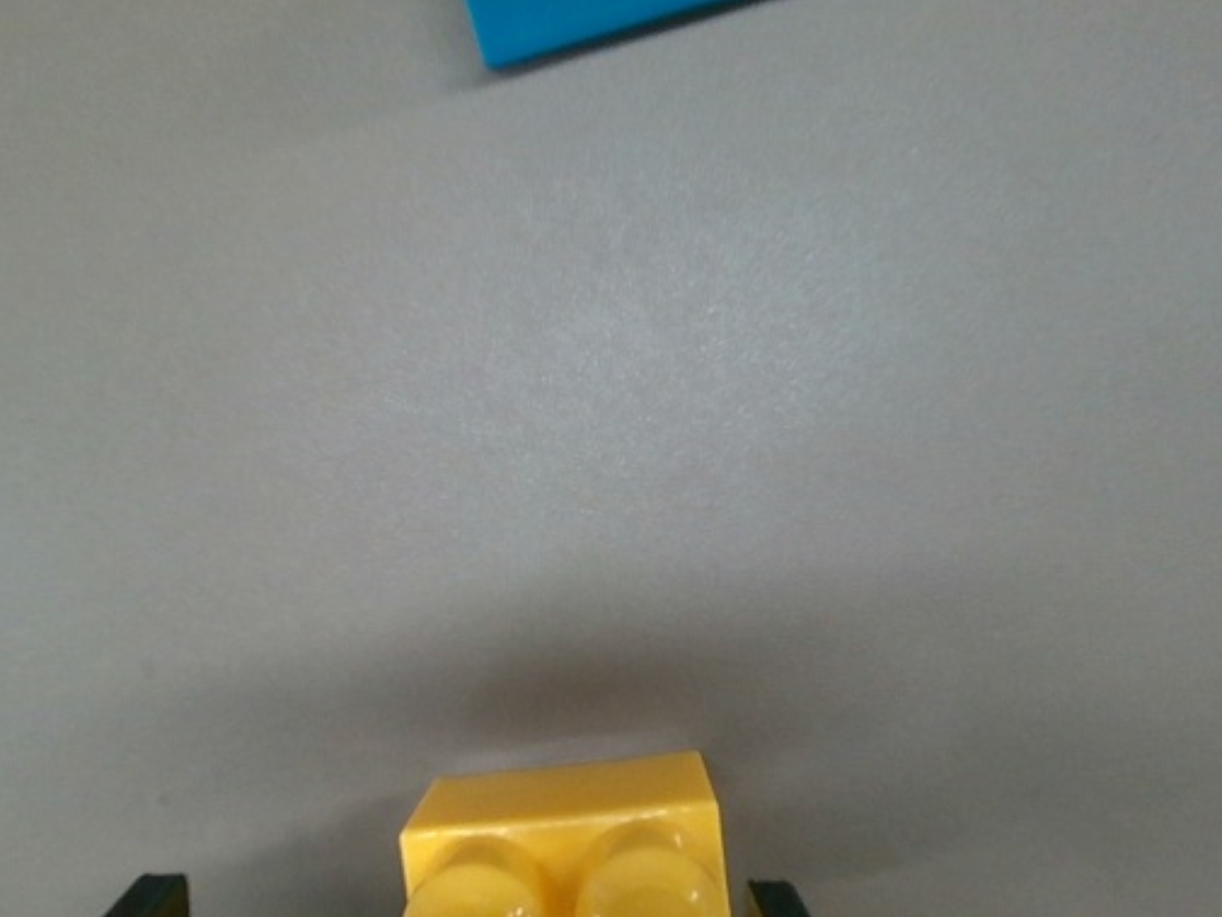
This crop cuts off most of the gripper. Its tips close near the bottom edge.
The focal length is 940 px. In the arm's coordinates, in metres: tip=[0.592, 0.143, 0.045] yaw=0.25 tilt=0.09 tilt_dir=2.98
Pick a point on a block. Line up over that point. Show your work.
Block: pixel (565, 891)
Going straight down, the gripper lands at: (472, 897)
Gap right in the image ≈ 0.016 m
Gap up in the image ≈ -0.004 m
Image right, in the arm's axes = (cos(yaw), sin(yaw)) = (cos(0.25), sin(0.25)) = (0.969, 0.247)
Image up, in the arm's axes = (-sin(yaw), cos(yaw)) = (-0.247, 0.969)
Move = gap right × image right + gap up × image up = 0.016 × (0.969, 0.247) + (-0.004) × (-0.247, 0.969) = (0.016, 0.000) m
New position = tip + move = (0.592, 0.143) + (0.016, 0.000) = (0.608, 0.143) m
Distance to move = √(0.016² + 0.000²) = 0.016 m
Lined up before the move (within 0.02 m)? 0.016 < 0.02, so yes
